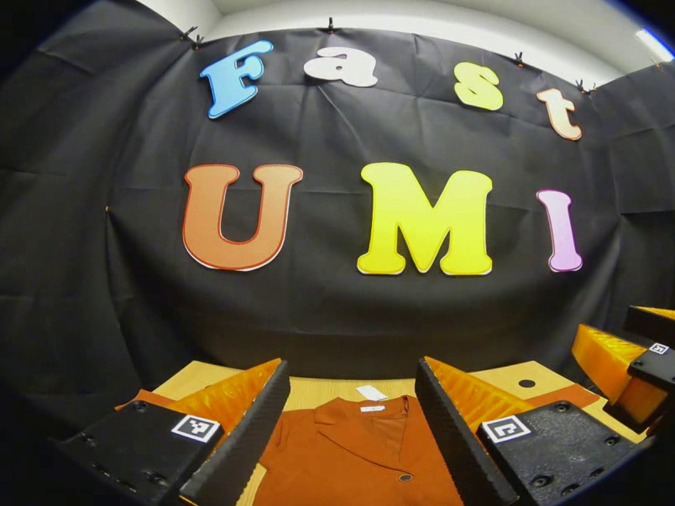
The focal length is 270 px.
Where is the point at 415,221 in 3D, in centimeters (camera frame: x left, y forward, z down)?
(-18.9, 62.4, -8.8)

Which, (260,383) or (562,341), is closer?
(260,383)

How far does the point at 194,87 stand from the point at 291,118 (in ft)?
1.37

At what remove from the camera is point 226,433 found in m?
0.07

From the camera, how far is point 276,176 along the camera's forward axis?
0.64 metres

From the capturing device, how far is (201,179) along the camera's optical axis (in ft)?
2.07

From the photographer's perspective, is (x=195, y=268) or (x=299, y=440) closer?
(x=299, y=440)

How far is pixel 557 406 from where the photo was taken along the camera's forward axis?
0.182 feet

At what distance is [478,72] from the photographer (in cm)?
63.5

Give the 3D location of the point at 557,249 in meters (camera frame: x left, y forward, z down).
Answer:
(-0.655, 0.604, -0.010)

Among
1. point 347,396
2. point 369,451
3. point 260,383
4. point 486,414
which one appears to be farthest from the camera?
point 347,396

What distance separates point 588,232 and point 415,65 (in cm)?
85.9

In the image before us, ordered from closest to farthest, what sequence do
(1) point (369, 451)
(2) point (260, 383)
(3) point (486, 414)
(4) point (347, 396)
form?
(3) point (486, 414), (2) point (260, 383), (1) point (369, 451), (4) point (347, 396)

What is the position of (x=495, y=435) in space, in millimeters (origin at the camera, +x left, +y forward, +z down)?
(-46, 52, 64)

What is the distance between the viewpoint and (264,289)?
0.62 metres

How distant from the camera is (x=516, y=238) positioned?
613 millimetres

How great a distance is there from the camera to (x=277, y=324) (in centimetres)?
62.7

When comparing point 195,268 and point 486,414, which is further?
point 195,268

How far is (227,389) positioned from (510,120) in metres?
0.97

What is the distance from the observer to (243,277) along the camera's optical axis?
0.62m

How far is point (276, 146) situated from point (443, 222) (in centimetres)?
48.6

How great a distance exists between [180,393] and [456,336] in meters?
0.73

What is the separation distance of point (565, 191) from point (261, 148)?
0.94m
